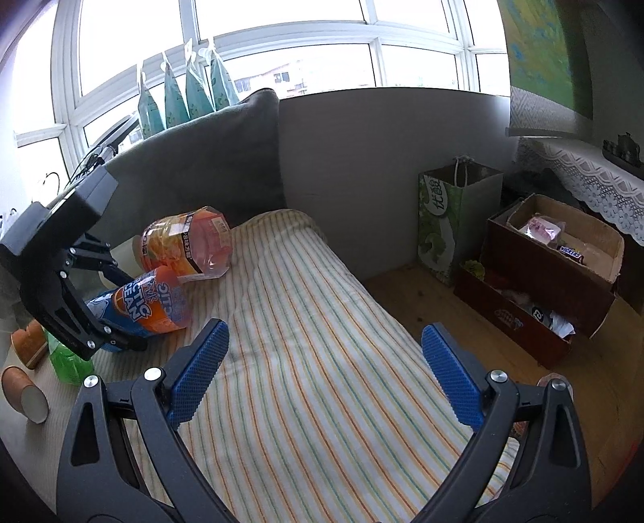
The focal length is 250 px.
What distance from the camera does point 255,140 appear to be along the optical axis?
34.5 centimetres

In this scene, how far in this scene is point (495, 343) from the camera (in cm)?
36.9

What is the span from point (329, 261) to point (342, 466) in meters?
0.197

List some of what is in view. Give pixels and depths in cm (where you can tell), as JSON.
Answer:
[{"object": "grey cushion", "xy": [201, 153], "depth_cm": 32.6}, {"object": "green bottle", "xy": [67, 362]}, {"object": "green paper bag", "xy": [451, 225], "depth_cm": 44.6}]

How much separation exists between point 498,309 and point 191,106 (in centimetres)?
76.6

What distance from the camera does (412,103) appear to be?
0.403 m

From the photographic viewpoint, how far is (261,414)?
133mm

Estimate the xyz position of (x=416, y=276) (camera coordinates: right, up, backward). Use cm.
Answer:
(22.6, -5.4, -56.9)

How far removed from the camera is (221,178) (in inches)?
14.06

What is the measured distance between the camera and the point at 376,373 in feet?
0.474

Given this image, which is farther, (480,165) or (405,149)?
(480,165)

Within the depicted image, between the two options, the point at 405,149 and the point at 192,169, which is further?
the point at 405,149

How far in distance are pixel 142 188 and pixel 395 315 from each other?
0.530m

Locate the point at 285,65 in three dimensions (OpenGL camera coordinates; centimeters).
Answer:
(-18.0, 89.3, -91.6)

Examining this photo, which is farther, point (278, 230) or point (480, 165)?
point (480, 165)

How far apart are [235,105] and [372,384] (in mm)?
403

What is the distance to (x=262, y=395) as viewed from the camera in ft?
0.479

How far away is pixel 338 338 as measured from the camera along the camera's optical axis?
0.175 m
